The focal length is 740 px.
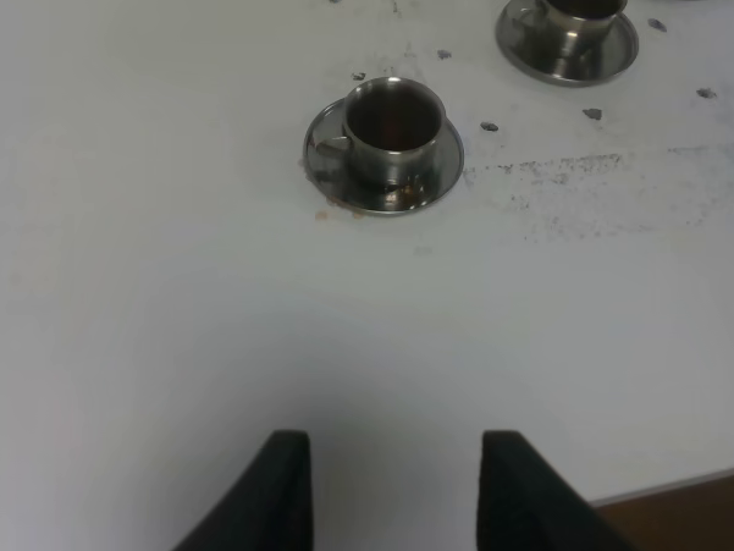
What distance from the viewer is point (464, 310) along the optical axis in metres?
0.396

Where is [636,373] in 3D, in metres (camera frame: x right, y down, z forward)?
(0.139, 0.050, 0.381)

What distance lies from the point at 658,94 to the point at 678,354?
0.635 ft

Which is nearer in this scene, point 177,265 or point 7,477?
point 7,477

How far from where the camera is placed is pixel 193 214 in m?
0.421

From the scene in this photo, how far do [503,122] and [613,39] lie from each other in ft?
0.345

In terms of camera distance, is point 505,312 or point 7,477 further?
point 505,312

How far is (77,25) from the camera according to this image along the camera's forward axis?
0.498 metres

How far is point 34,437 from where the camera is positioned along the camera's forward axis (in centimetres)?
34.8

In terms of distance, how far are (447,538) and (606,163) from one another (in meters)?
0.250

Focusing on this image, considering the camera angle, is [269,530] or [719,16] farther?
[719,16]

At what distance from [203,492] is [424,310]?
0.143 metres

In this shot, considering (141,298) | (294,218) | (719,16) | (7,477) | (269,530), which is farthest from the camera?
(719,16)

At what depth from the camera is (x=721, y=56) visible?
1.688ft

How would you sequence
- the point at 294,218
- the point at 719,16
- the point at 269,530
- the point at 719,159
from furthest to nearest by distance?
the point at 719,16, the point at 719,159, the point at 294,218, the point at 269,530

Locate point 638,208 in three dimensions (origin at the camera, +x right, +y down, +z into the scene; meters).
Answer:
(0.161, -0.040, 0.439)

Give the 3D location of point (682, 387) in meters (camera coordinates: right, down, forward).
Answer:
(0.161, 0.057, 0.378)

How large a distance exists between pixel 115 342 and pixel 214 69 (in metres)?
0.201

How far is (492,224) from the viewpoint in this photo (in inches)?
16.84

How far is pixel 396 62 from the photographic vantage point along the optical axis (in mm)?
495

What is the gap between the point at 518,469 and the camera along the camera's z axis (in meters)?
0.104

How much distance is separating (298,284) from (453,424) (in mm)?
111

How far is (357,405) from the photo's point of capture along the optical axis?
1.197 feet
